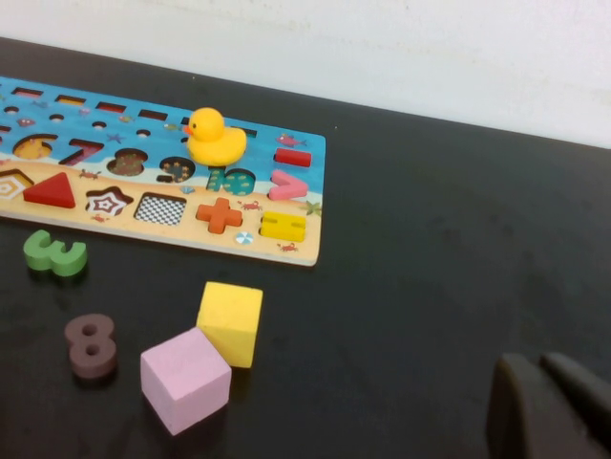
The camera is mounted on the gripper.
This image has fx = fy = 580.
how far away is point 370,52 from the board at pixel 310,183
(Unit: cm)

About 19 centimeters.

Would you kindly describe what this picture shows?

A colorful wooden puzzle board with a yellow rubber duck on it sits on a dark table, with a green number 3, a brown number 8, and a yellow and a pink block nearby, and part of a dark gripper at the lower right.

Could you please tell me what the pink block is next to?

The pink block is next to the yellow block.

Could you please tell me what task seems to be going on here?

Sorting or placing toy puzzle pieces

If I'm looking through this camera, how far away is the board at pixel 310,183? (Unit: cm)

About 47 centimeters.

